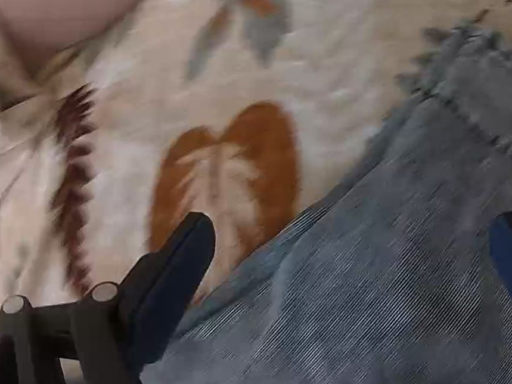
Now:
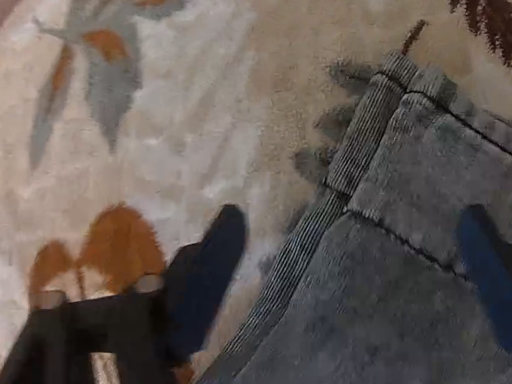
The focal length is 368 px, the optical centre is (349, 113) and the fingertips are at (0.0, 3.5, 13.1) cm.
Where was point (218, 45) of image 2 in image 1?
[348, 11]
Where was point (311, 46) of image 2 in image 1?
[411, 17]
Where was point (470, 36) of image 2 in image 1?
out of view
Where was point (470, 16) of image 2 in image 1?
out of view
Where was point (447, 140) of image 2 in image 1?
[494, 64]
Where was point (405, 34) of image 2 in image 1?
[474, 15]
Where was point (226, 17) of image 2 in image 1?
out of view
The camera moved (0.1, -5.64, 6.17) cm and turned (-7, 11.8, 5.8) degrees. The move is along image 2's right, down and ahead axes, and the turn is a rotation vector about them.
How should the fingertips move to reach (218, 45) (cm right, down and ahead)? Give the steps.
In image 1: (348, 11)
Lens distortion: small
Corrected for the turn = (348, 11) rotated by (7, -11.8, -5.8) degrees = (256, -38)
Parallax in y = -38 - 45 = -83 px
Pixels from centre = -38 - 113 = -151 px
Depth = (focal length × move down - pixels from centre × move ahead) / parallax = (368 × (-5.64) - (-151) × 6.17) / (-83) = (-2075.52 - (-931.67)) / (-83) = -1143.85 / (-83) = 13.8 cm
Right of the camera ≈ -5.3 cm
Down from the camera ≈ -2.8 cm
Offset = (right, down, depth) - fingertips = (-5.3, -2.8, 13.8) - (0.0, 3.5, 13.1) = (-5.3, -6.3, 0.7) cm
Between the fingers? no
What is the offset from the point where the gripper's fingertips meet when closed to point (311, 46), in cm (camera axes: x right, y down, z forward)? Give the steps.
In image 1: (411, 17)
Lens distortion: small
Corrected for the turn = (411, 17) rotated by (7, -11.8, -5.8) degrees = (323, -34)
Parallax in y = -34 - 46 = -80 px
Pixels from centre = -34 - 113 = -147 px
Depth = (focal length × move down - pixels from centre × move ahead) / parallax = (368 × (-5.64) - (-147) × 6.17) / (-80) = (-2075.52 - (-906.99)) / (-80) = -1168.53 / (-80) = 14.6 cm
Right of the camera = (x - centre x) × depth / focal length = (311 - 349) × 14.6 / 368 = -1.5 cm
Down from the camera = (y - centre y) × depth / focal length = (46 - 113) × 14.6 / 368 = -2.7 cm
Offset = (right, down, depth) - fingertips = (-1.5, -2.7, 14.6) - (0.0, 3.5, 13.1) = (-1.5, -6.2, 1.5) cm
Between the fingers? no
